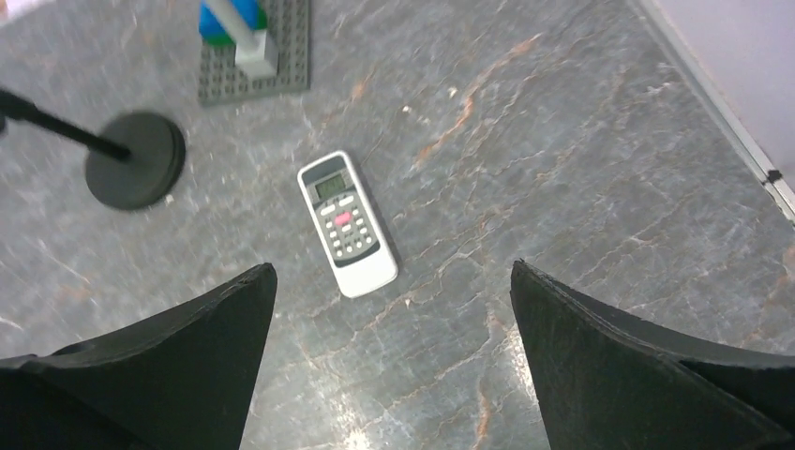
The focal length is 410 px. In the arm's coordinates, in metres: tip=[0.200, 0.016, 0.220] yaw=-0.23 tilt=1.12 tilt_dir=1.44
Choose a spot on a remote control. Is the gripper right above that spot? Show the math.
Remote control: at (346, 224)
Going straight down, the gripper lands at: (444, 298)
Error right in the image ≈ -0.084 m
Error up in the image ≈ 0.067 m
Image right, in the arm's axes = (cos(yaw), sin(yaw)) = (cos(-0.23), sin(-0.23)) = (0.974, -0.228)
Image up, in the arm's axes = (-sin(yaw), cos(yaw)) = (0.228, 0.974)
Move = error right × image right + error up × image up = -0.084 × (0.974, -0.228) + 0.067 × (0.228, 0.974) = (-0.067, 0.084) m
Goal = tip + move = (0.200, 0.016) + (-0.067, 0.084) = (0.133, 0.100) m
Length of the move = √((-0.067)² + 0.084²) = 0.107 m
Lined up (within 0.02 m)? 0.107 ≥ 0.02, so no
